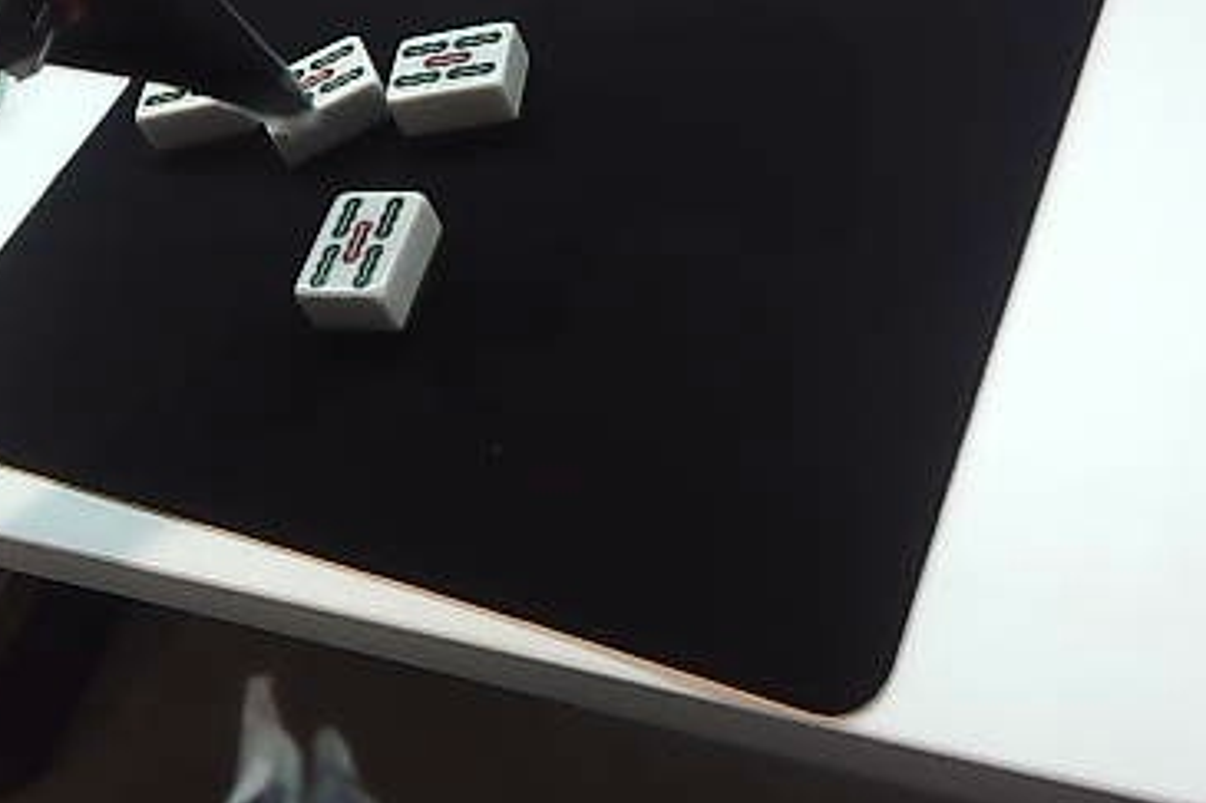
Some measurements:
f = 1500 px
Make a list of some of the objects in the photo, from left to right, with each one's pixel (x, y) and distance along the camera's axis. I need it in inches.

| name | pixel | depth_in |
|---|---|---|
| white mahjong tile | [371, 252] | 18.6 |
| white mahjong tile | [451, 77] | 20.5 |

